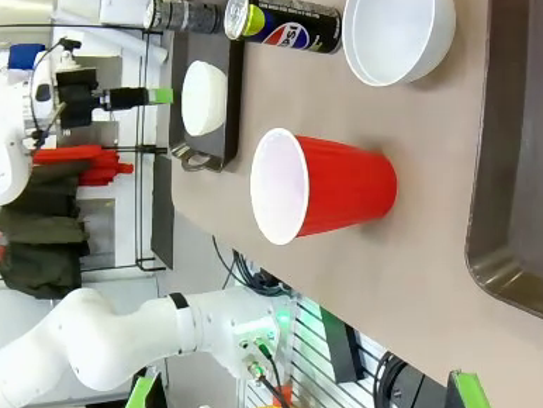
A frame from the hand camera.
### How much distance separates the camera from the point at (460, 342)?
~38.8 centimeters

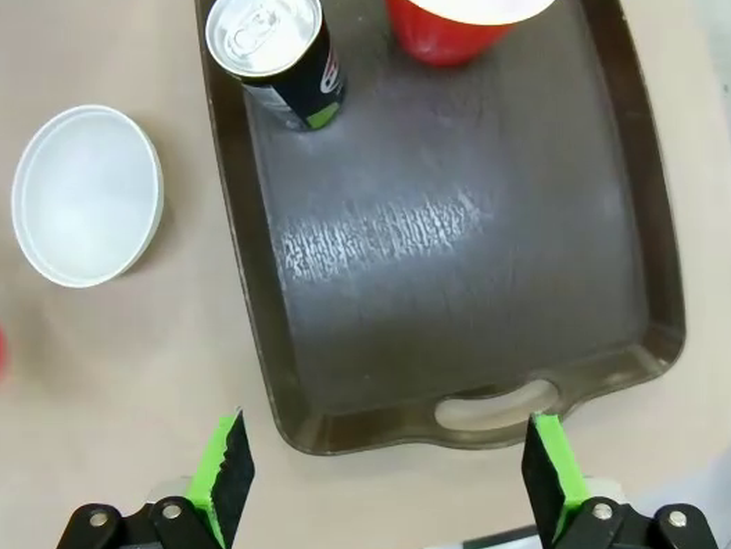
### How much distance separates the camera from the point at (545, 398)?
~32.5 centimeters

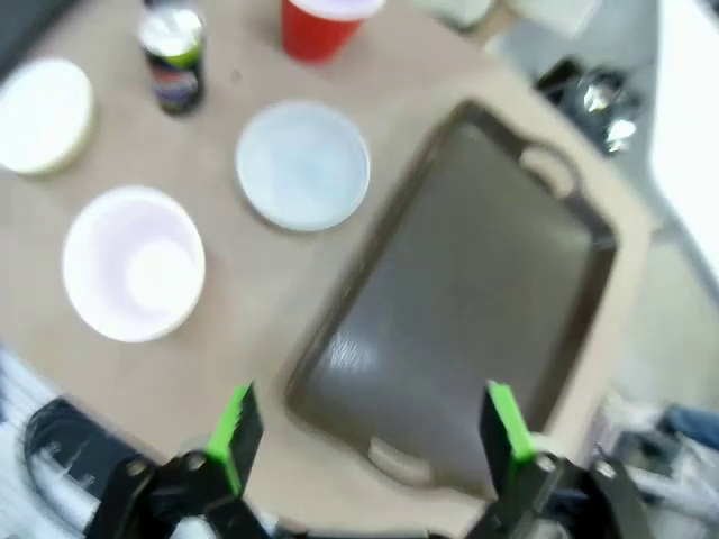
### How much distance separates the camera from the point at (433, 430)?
~39.8 centimeters

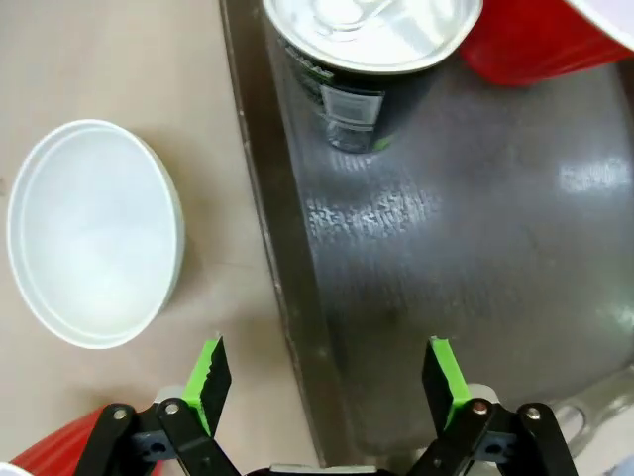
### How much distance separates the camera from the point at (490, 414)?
~9.4 centimeters

